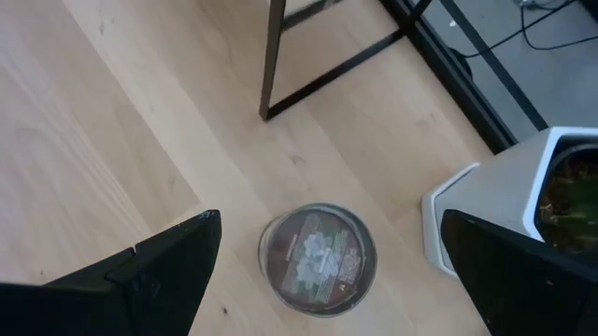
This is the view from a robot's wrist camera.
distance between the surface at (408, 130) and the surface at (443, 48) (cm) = 10.7
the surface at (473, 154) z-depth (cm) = 34.6
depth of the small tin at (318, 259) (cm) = 20.8
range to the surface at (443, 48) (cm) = 34.6
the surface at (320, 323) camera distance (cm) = 27.6
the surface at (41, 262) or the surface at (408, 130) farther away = surface at (408, 130)
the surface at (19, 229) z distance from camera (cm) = 24.6
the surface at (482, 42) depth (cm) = 149.1
